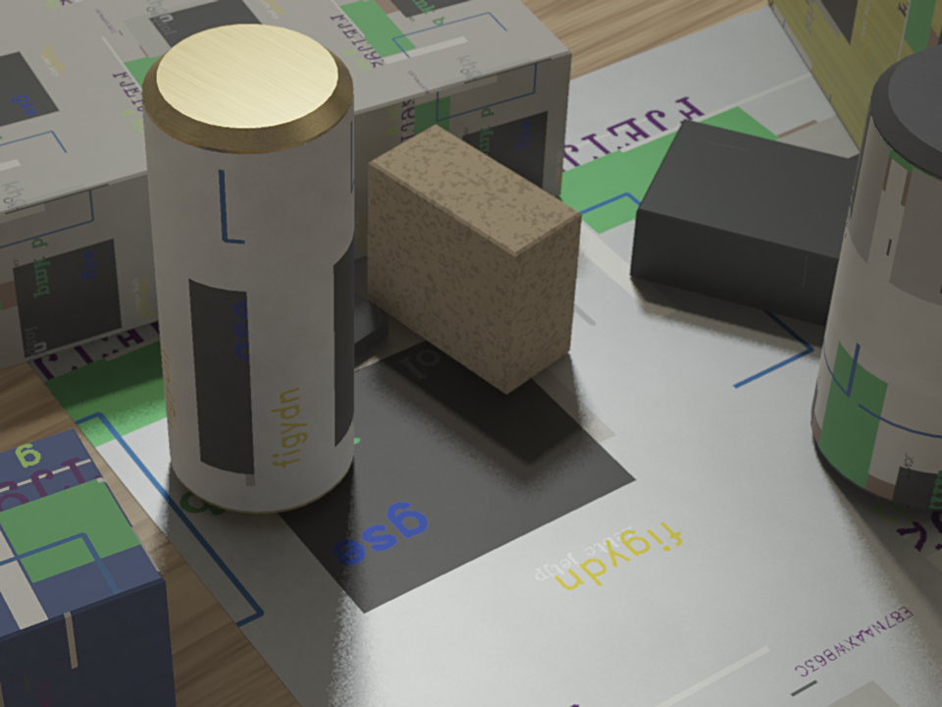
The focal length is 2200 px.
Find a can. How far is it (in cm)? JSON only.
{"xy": [254, 263], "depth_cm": 55.7}
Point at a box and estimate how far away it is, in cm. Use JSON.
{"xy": [472, 256], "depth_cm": 64.1}
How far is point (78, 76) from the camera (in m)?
0.678
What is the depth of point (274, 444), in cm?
60.0
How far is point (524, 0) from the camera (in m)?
0.826
